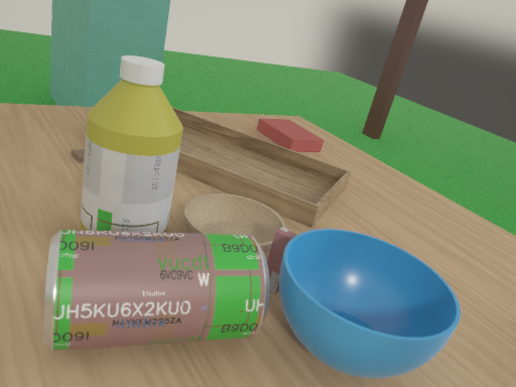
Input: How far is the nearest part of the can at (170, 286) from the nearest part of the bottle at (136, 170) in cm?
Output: 5
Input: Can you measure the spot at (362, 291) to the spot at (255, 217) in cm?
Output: 13
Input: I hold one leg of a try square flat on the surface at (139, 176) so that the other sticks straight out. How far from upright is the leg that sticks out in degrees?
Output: 90
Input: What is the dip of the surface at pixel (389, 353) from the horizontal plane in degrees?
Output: 85
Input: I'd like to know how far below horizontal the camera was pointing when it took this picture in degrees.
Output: 24
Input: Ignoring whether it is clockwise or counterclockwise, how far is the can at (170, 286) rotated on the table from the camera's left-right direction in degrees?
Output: 18
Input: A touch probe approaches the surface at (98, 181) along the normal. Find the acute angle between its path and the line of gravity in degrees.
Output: 90
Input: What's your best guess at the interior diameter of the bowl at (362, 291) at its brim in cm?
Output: 11
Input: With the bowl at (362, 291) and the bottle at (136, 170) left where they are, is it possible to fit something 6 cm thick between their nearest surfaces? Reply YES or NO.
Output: YES
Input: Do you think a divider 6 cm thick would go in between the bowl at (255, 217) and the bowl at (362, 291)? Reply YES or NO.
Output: NO
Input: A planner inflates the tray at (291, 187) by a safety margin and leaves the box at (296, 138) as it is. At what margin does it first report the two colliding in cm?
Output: 6
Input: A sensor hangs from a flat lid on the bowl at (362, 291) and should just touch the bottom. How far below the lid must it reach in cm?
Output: 5
